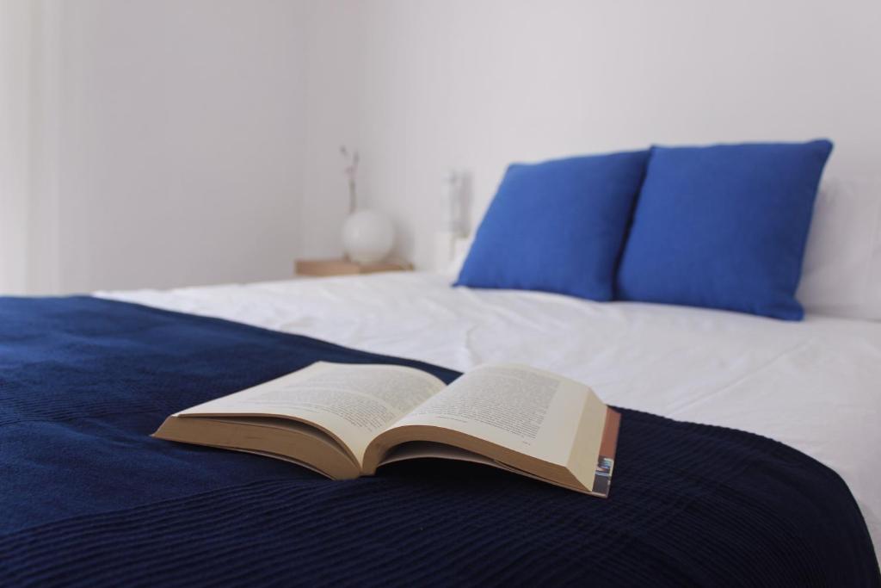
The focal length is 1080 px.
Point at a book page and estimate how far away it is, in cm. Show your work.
Location: (334, 399)
Opposite edges: (178, 414), (442, 388)
Size in pixels = √((442 − 178)² + (414 − 388)²) = 265 px
Actual size ≈ 15.2 cm
Depth = focal length × actual size / size in pixels = 1080 × 15.2 / 265 = 61.9 cm
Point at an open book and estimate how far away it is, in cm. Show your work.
Location: (414, 421)
Opposite edges: (168, 417), (615, 429)
Size in pixels = √((615 − 168)² + (429 − 417)²) = 447 px
Actual size ≈ 24.6 cm
Depth = focal length × actual size / size in pixels = 1080 × 24.6 / 447 = 59.4 cm
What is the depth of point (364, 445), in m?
0.581
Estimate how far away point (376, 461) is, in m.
0.576
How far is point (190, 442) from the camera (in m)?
0.600
